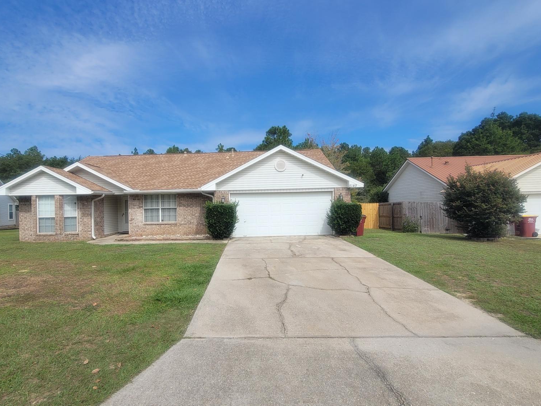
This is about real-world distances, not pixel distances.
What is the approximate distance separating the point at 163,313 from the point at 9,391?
2436 millimetres

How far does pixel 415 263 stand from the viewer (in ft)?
30.8

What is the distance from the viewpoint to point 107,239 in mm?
15522

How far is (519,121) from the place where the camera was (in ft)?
184

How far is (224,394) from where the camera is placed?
125 inches

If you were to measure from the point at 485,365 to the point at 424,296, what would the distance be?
263 cm

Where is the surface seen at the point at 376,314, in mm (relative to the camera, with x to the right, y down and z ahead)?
(1721, 1821, 5583)

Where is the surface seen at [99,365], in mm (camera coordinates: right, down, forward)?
(-1945, 1844, 3632)

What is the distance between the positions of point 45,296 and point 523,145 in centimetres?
6295

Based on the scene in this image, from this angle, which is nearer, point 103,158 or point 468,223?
point 468,223

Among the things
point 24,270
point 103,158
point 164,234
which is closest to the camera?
point 24,270

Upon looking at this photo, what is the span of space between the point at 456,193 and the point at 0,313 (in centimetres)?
1587

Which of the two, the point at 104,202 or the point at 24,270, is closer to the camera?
the point at 24,270

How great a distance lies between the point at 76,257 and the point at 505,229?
16.3 meters

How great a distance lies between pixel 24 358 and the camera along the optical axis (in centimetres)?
368

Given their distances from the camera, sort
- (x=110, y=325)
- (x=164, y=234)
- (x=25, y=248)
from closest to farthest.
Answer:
(x=110, y=325)
(x=25, y=248)
(x=164, y=234)

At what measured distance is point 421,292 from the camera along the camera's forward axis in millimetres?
6799

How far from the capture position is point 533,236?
54.1ft

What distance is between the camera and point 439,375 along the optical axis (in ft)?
12.0

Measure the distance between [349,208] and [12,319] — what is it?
12.8 metres

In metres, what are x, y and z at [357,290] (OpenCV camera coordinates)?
(1.75, 1.78, 6.90)

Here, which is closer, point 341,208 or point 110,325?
point 110,325

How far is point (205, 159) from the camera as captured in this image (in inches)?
796
